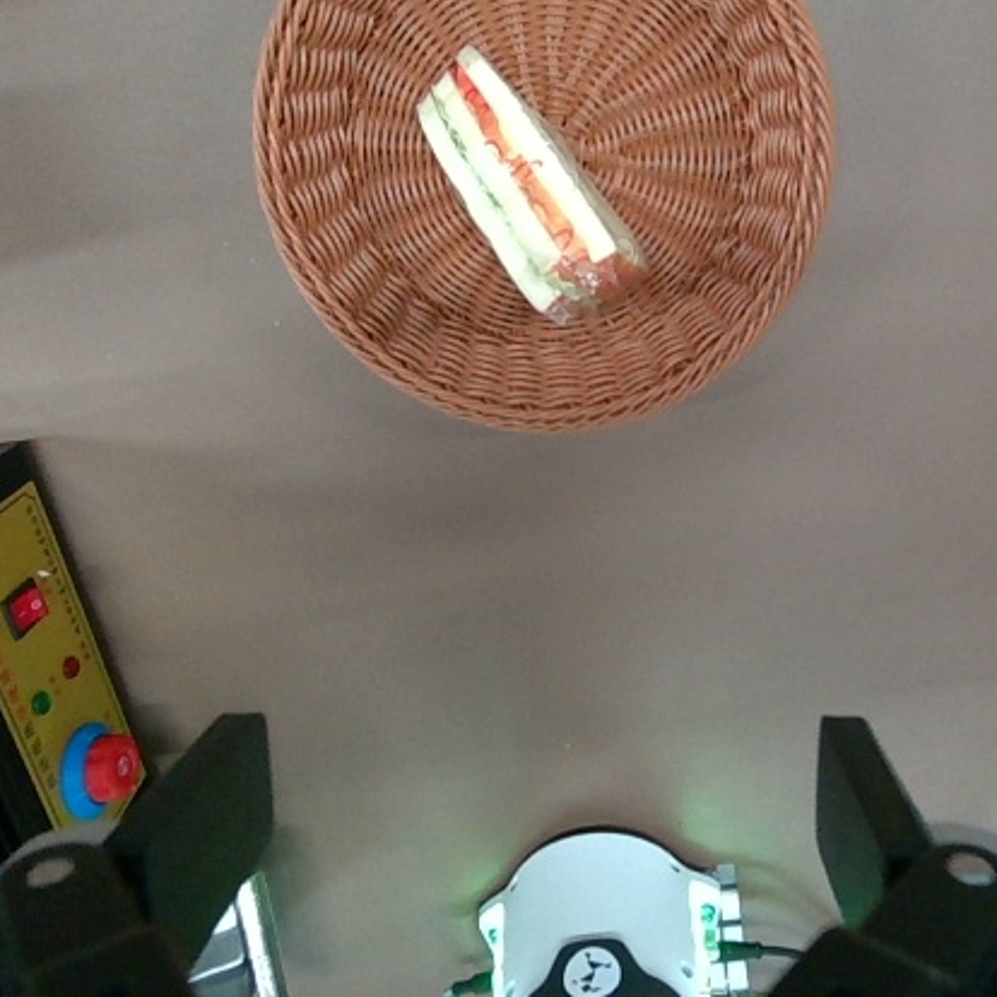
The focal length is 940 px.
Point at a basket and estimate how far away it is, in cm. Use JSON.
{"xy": [362, 302], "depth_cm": 51.1}
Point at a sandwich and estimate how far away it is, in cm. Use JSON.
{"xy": [531, 186], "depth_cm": 43.4}
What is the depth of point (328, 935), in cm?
73.6
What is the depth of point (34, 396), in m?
0.565
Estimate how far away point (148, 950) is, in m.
0.085
